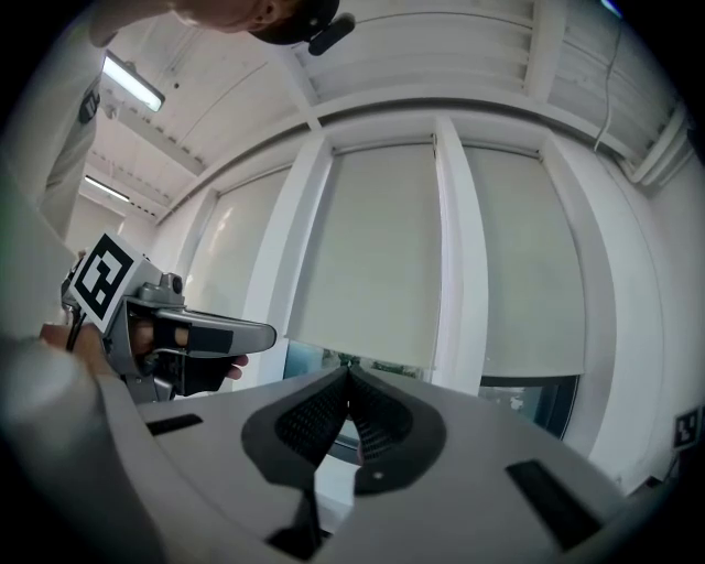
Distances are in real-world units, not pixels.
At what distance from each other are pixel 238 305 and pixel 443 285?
1.380 m

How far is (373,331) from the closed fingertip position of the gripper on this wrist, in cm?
69.9

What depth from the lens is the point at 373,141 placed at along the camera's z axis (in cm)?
108.0

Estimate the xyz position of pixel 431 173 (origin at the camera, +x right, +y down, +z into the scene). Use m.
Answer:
(0.501, -0.707, 0.889)

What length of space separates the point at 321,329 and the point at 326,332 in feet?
0.114

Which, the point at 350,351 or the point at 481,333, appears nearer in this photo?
the point at 481,333

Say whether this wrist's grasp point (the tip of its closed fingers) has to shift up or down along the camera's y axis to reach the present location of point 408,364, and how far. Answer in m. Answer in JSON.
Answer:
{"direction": "down", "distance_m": 0.306}

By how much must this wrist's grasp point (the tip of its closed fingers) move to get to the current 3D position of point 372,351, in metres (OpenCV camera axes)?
(0.102, 0.267, 0.644)

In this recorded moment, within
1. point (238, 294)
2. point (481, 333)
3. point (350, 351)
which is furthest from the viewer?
point (238, 294)

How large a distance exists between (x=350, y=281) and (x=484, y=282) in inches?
23.77

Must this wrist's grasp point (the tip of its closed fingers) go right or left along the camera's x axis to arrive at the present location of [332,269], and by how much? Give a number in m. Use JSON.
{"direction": "left", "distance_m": 0.109}

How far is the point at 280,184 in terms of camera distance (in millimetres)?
1333

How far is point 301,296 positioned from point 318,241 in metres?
0.355

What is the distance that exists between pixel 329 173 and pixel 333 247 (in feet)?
2.223

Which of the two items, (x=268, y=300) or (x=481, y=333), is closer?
(x=481, y=333)

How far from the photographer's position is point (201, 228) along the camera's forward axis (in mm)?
1701

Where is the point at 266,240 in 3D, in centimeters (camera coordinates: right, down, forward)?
(-53.1, -26.7, 93.6)

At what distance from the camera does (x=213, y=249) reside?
4.863ft

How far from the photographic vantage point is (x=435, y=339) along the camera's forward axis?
0.675m

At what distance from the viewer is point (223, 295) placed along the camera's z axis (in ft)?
4.055

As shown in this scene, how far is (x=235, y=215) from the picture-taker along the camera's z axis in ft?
4.849

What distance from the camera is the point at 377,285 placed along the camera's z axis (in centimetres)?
82.4

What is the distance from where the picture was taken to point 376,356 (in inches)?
29.16

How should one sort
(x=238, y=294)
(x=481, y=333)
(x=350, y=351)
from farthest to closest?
(x=238, y=294) → (x=350, y=351) → (x=481, y=333)

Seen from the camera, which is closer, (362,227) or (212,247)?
(362,227)

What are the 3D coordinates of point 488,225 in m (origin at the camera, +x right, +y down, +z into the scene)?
(0.729, -0.317, 0.720)

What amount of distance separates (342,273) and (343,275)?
0.049 ft
